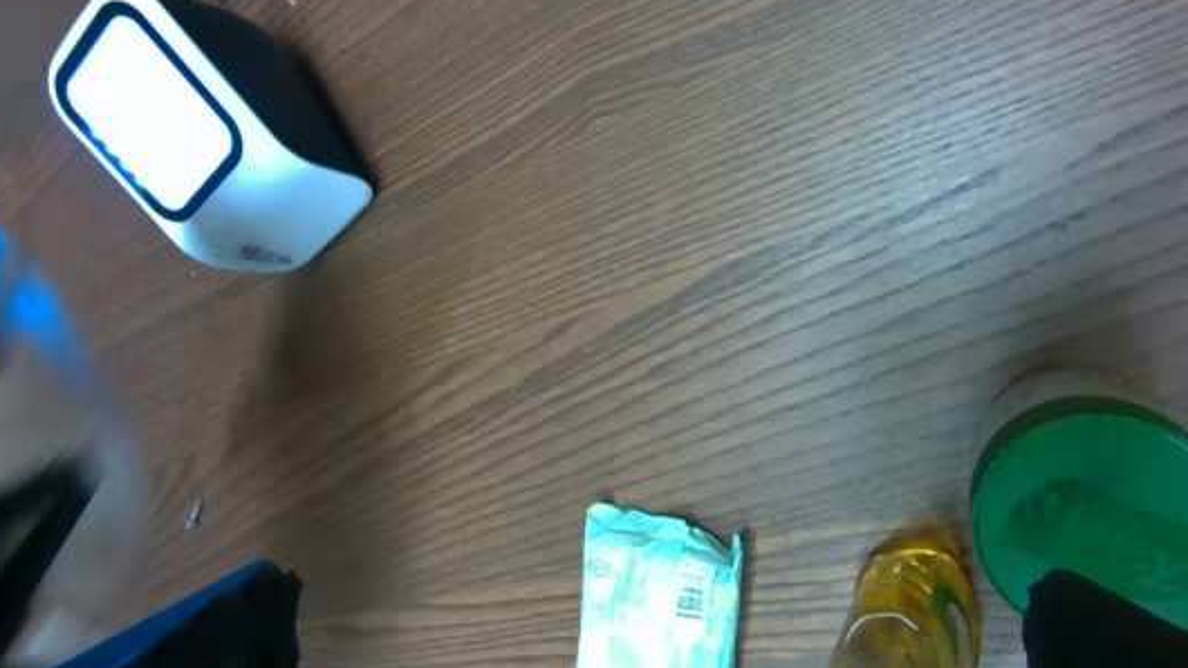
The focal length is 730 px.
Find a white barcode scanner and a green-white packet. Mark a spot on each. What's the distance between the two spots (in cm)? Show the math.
White barcode scanner: pixel (189, 101), depth ~ 32.7 cm
Green-white packet: pixel (664, 572), depth ~ 31.5 cm
Offset across the image ~ 30.0 cm
Depth offset = 32.7 - 31.5 = 1.2 cm
Straight-line distance = sqrt(offset across the image**2 + depth offset**2) = sqrt(30.0**2 + 1.2**2) = 30.0 cm
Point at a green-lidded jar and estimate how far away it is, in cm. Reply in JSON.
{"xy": [1101, 494], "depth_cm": 19.1}
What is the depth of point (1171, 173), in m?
0.246
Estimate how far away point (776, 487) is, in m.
0.313
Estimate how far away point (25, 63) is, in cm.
48.5
